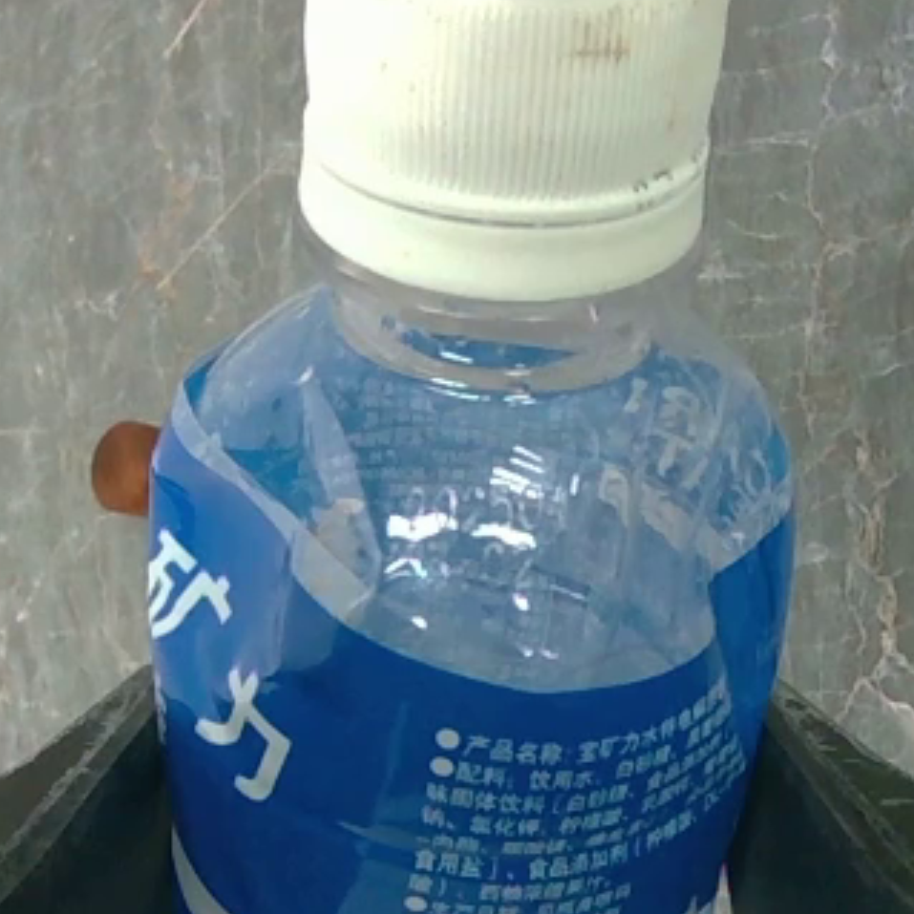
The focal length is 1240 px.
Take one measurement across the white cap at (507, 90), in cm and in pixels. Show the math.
True span ≈ 2.8 cm
Edges: (307, 78), (710, 104)
Apparent span = sqrt((710 - 307)^2 + (104 - 78)^2) = 404 px
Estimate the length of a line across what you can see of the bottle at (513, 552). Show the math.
True span ≈ 5.9 cm
Edges: (153, 552), (789, 552)
Apparent span = 789 - 153 = 636 px
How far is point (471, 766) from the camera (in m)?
0.098
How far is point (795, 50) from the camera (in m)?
0.307
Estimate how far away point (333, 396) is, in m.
0.099
